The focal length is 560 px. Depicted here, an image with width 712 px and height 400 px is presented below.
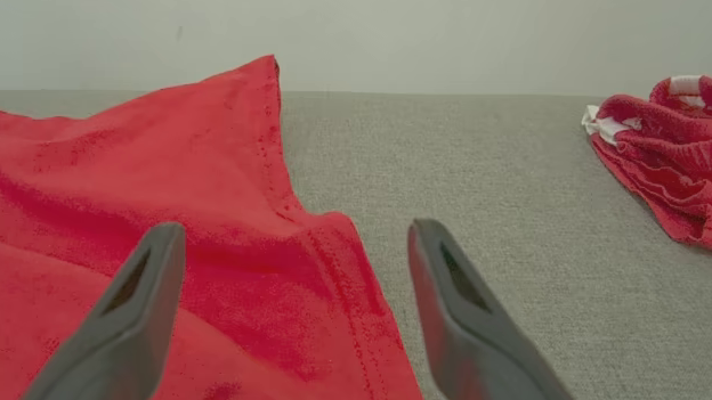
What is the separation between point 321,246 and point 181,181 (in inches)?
3.69

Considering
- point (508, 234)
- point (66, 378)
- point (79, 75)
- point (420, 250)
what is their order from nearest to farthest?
point (66, 378)
point (420, 250)
point (508, 234)
point (79, 75)

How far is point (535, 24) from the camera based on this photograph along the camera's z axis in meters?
0.625

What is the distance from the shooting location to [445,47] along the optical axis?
2.070 ft

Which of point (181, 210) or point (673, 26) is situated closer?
point (181, 210)

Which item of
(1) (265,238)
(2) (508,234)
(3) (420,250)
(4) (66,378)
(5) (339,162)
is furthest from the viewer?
(5) (339,162)

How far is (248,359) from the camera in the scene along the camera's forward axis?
18.0 centimetres

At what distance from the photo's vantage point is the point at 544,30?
2.064 feet

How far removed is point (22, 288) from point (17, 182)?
78 mm

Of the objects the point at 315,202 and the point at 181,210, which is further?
the point at 315,202

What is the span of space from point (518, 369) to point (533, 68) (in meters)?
0.624

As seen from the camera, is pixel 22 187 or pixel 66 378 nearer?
pixel 66 378

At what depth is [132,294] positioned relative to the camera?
3.43 inches

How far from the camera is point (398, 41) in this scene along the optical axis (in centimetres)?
62.5

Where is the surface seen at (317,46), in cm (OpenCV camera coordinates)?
(-4.3, -17.0, 62.2)

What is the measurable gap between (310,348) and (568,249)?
148 millimetres

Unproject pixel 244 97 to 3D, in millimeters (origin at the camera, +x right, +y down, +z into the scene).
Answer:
(-68, -63, 338)

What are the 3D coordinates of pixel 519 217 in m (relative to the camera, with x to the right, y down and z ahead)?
(0.085, 0.009, 0.299)

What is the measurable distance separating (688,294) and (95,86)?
0.604 metres

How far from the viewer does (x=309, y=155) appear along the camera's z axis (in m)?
0.340

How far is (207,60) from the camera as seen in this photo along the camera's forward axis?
24.44 inches

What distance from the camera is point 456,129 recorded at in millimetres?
395

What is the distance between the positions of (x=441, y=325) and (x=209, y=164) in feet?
0.722
